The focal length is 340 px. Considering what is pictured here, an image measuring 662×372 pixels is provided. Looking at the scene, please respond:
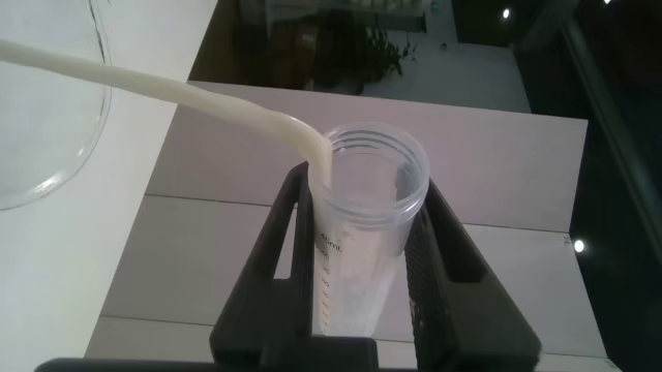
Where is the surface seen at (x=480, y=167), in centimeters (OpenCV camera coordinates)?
(53.3, -7.6, 117.3)

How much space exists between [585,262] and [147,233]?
11.034ft

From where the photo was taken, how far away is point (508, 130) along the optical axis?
116.9 cm

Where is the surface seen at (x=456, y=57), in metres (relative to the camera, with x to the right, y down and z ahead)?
(1.595, -1.645, 4.149)

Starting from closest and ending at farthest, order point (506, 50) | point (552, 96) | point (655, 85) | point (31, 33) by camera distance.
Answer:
point (31, 33) → point (655, 85) → point (552, 96) → point (506, 50)

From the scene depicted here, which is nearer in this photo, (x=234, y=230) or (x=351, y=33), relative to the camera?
(x=234, y=230)

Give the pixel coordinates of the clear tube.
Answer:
[361,227]

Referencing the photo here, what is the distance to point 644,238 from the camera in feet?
8.842

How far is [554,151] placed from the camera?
3.862 ft

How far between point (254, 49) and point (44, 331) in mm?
3233

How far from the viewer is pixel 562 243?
1.192 meters

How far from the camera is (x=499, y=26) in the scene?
14.316 ft

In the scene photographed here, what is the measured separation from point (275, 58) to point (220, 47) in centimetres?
62.9

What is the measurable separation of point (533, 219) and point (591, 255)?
7.607 ft

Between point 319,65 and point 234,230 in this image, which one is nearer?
point 234,230

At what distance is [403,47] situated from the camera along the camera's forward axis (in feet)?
13.551

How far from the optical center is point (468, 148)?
1.166 m

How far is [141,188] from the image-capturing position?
1.044ft
